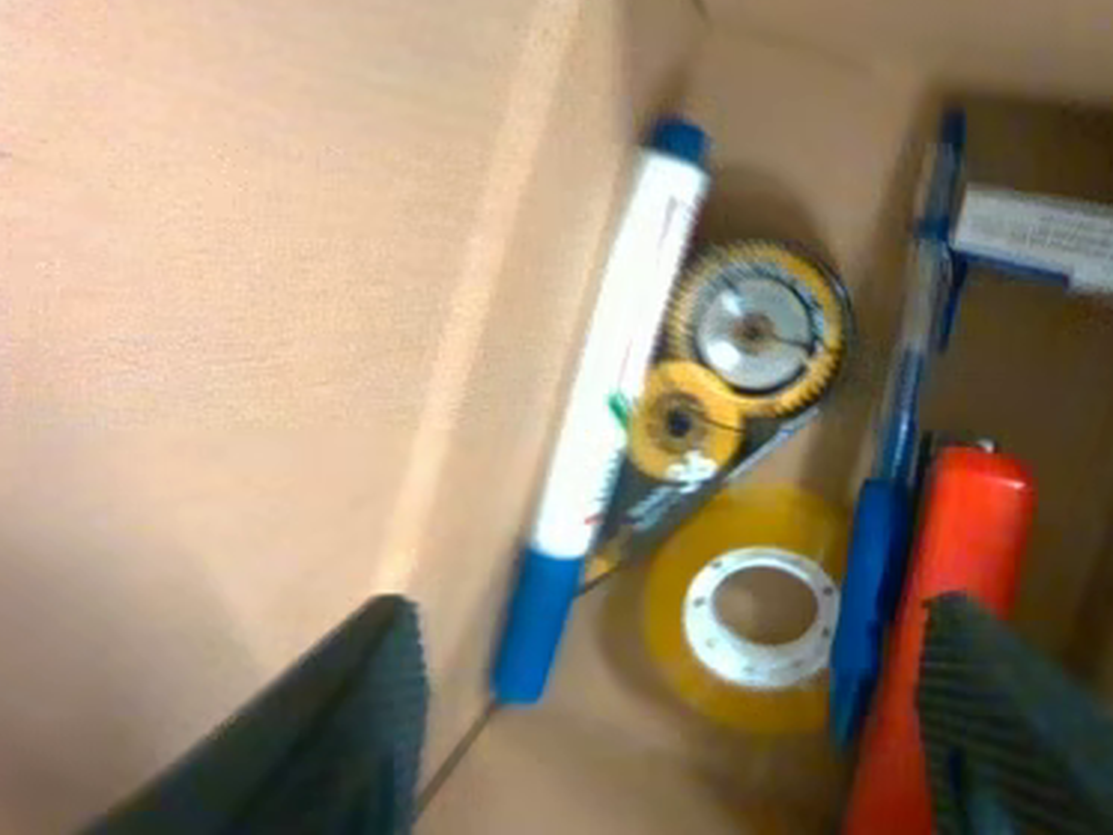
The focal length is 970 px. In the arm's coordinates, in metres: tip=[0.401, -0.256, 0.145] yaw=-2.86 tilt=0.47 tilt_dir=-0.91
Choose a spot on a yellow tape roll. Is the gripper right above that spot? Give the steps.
Yellow tape roll: pixel (750, 681)
Where the gripper would land: (783, 428)
Error right in the picture ≈ -0.007 m
Error up in the picture ≈ -0.060 m
Picture right, in the arm's axes = (cos(yaw), sin(yaw)) = (cos(-2.86), sin(-2.86)) = (-0.961, -0.278)
Picture up, in the arm's axes = (-sin(yaw), cos(yaw)) = (0.278, -0.961)
Move = error right · picture right + error up · picture up = -0.007 · (-0.961, -0.278) + (-0.060) · (0.278, -0.961) = (-0.010, 0.060) m
Target = tip + move = (0.401, -0.256) + (-0.010, 0.060) = (0.391, -0.196) m
Distance to move = √((-0.010)² + 0.060²) = 0.061 m
Lined up (within 0.02 m)? 0.061 ≥ 0.02, so no
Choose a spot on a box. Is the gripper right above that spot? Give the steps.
Box: pixel (219, 34)
Where the gripper would land: (783, 428)
Error right in the picture ≈ -0.094 m
Error up in the picture ≈ 0.078 m
Picture right, in the arm's axes = (cos(yaw), sin(yaw)) = (cos(-2.86), sin(-2.86)) = (-0.961, -0.278)
Picture up, in the arm's axes = (-sin(yaw), cos(yaw)) = (0.278, -0.961)
Move = error right · picture right + error up · picture up = -0.094 · (-0.961, -0.278) + 0.078 · (0.278, -0.961) = (0.112, -0.049) m
Target = tip + move = (0.401, -0.256) + (0.112, -0.049) = (0.513, -0.305) m
Distance to move = √(0.112² + (-0.049)²) = 0.122 m
Lined up (within 0.02 m)? 0.122 ≥ 0.02, so no
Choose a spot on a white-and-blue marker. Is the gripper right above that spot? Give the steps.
White-and-blue marker: pixel (669, 180)
Where the gripper would land: (783, 428)
Error right in the picture ≈ -0.023 m
Error up in the picture ≈ 0.057 m
Picture right, in the arm's axes = (cos(yaw), sin(yaw)) = (cos(-2.86), sin(-2.86)) = (-0.961, -0.278)
Picture up, in the arm's axes = (-sin(yaw), cos(yaw)) = (0.278, -0.961)
Move = error right · picture right + error up · picture up = -0.023 · (-0.961, -0.278) + 0.057 · (0.278, -0.961) = (0.038, -0.048) m
Target = tip + move = (0.401, -0.256) + (0.038, -0.048) = (0.439, -0.304) m
Distance to move = √(0.038² + (-0.048)²) = 0.061 m
Lined up (within 0.02 m)? 0.061 ≥ 0.02, so no
